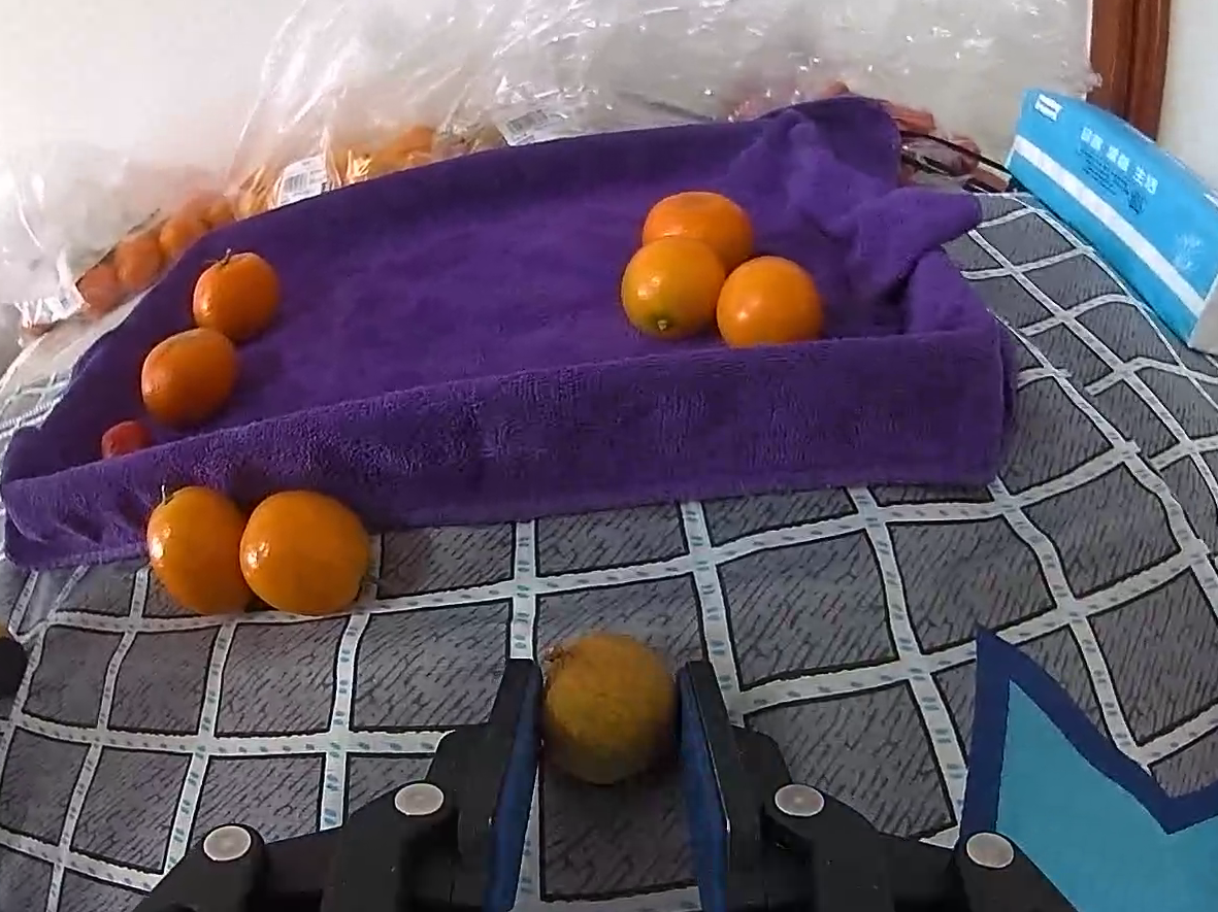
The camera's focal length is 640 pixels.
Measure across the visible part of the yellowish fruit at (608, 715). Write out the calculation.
Real span ≈ 2.8 cm
Edges: (606, 784), (612, 632)
Span in the image = √((612 - 606)² + (784 - 632)²) = 152 px
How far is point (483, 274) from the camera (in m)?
0.246
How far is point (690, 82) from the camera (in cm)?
28.6
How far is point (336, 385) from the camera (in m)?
0.209
